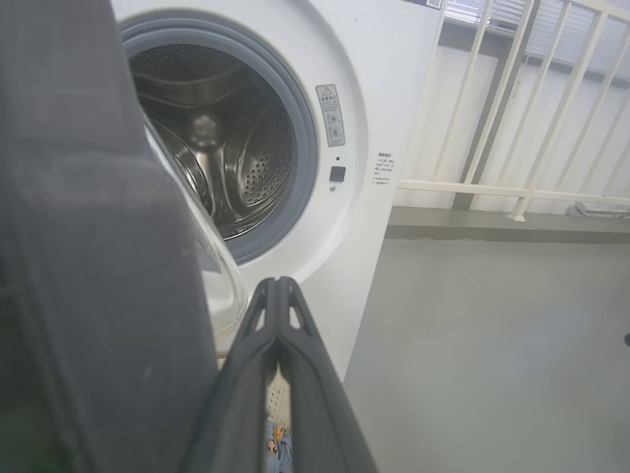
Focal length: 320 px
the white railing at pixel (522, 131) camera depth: 135.0 cm
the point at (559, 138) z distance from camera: 137.1 cm
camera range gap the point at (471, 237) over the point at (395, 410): 90.2 cm
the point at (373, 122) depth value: 43.6 cm
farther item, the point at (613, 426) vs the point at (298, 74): The point at (613, 426)
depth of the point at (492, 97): 137.1 cm
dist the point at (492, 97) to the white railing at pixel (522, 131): 18.4 cm
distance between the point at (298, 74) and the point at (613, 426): 92.6 cm
